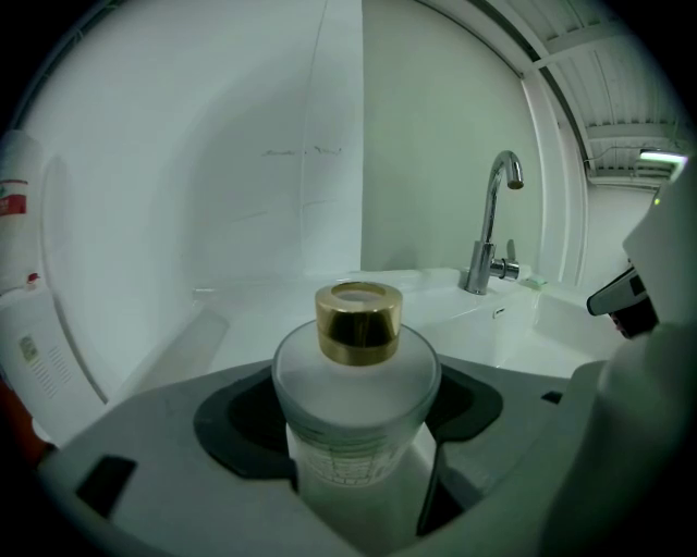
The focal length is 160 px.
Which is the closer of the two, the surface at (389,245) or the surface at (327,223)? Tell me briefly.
Going with the surface at (327,223).

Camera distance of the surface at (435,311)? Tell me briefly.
Roughly 239 mm.

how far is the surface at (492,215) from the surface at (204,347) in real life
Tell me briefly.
Estimated: 508 mm.

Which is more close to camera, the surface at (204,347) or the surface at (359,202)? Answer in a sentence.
That's the surface at (204,347).

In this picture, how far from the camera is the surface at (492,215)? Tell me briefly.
Roughly 256 mm from the viewpoint.

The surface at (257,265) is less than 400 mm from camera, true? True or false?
True.

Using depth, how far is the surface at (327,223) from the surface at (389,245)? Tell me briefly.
About 238 mm, straight-line.

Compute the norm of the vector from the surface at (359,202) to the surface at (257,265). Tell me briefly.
Around 187 mm, point to point.

